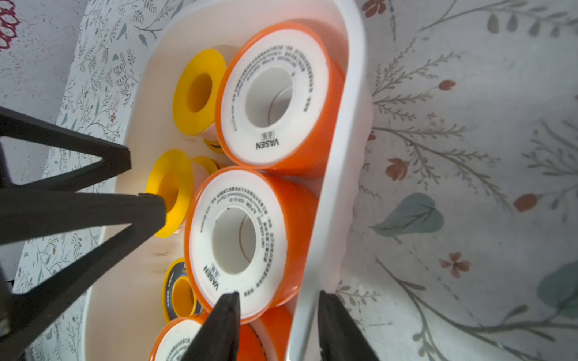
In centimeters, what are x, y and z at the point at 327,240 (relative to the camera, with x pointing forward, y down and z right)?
(8.9, 2.0, 1.3)

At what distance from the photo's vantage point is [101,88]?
38.0 centimetres

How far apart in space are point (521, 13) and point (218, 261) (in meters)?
0.188

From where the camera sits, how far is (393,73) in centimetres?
14.6

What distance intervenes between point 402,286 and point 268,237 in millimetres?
74

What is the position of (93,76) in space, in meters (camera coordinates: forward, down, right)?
(0.406, -0.169, -0.344)

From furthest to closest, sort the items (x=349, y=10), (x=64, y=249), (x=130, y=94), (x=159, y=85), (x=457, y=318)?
(x=64, y=249)
(x=130, y=94)
(x=159, y=85)
(x=457, y=318)
(x=349, y=10)

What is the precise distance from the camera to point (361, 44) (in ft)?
0.295

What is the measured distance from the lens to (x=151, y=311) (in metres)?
0.198

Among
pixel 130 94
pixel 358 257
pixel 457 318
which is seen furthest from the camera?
pixel 130 94

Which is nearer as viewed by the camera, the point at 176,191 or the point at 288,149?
the point at 288,149

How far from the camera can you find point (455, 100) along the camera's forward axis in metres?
0.128

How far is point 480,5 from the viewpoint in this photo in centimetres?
12.7

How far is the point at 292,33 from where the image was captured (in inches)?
4.80

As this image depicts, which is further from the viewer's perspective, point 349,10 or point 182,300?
point 182,300

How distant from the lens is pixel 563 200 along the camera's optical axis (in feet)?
0.347

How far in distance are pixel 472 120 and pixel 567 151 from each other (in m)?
0.035

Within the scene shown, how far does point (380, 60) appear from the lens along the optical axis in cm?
15.0

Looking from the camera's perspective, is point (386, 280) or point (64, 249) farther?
point (64, 249)

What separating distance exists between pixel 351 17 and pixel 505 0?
89mm

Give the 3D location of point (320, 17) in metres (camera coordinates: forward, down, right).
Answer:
(0.118, -0.075, 0.015)

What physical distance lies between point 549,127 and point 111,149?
223 mm

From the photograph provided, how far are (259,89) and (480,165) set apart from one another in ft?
0.375
